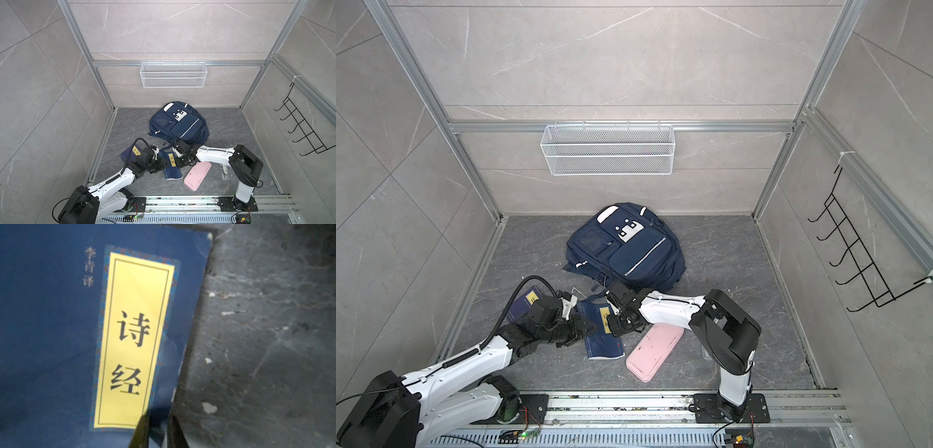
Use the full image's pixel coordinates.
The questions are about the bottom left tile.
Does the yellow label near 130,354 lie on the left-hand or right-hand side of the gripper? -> I'm going with left.
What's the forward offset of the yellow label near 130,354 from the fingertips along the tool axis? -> Still 0.7 cm.
